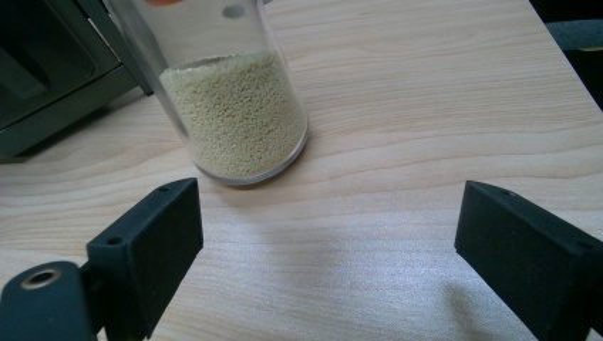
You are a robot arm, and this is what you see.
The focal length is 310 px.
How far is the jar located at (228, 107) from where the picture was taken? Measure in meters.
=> about 0.134m
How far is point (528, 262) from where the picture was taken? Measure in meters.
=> about 0.067m
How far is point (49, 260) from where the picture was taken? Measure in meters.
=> about 0.167m
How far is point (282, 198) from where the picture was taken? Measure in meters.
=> about 0.159m
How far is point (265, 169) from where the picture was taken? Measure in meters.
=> about 0.157m
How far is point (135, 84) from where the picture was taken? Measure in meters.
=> about 0.260m
